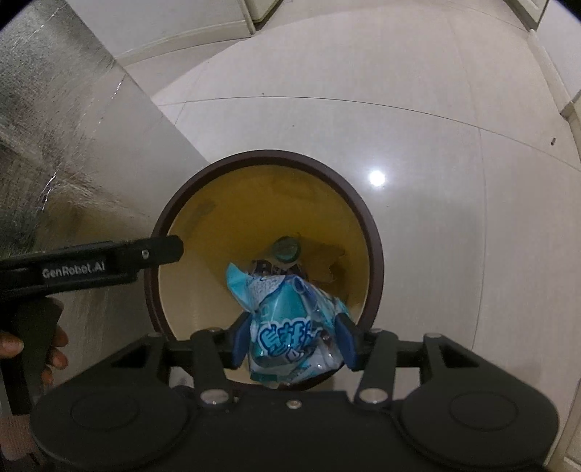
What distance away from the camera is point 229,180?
0.298m

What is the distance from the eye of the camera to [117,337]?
0.346m

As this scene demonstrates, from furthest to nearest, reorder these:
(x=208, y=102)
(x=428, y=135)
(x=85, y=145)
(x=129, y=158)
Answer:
(x=208, y=102) > (x=428, y=135) > (x=129, y=158) > (x=85, y=145)

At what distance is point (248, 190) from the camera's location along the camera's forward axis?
32.6 cm

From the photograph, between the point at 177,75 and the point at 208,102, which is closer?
the point at 208,102

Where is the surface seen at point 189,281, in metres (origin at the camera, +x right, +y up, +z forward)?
(-0.138, -0.038, 0.328)

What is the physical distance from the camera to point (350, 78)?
0.573m

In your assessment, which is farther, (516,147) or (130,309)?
(516,147)

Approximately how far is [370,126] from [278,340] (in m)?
0.553

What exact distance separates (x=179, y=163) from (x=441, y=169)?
51.6 centimetres

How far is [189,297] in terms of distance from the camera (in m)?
0.321

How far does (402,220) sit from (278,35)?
2.287 ft

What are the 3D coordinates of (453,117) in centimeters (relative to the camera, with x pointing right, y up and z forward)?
(37.6, 32.4, 51.0)

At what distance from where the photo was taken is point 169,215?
0.906ft

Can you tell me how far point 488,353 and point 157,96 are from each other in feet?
3.688

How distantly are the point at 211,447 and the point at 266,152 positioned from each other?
0.271 metres

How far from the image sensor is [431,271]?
1.513ft

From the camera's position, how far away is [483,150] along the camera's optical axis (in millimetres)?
483

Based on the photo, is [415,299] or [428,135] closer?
[415,299]

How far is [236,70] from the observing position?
64.2cm

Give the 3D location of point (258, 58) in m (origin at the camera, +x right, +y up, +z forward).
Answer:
(-0.112, 0.566, 0.639)

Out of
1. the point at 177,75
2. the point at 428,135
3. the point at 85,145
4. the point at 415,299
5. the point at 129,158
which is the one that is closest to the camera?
the point at 85,145

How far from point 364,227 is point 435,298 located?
308 mm
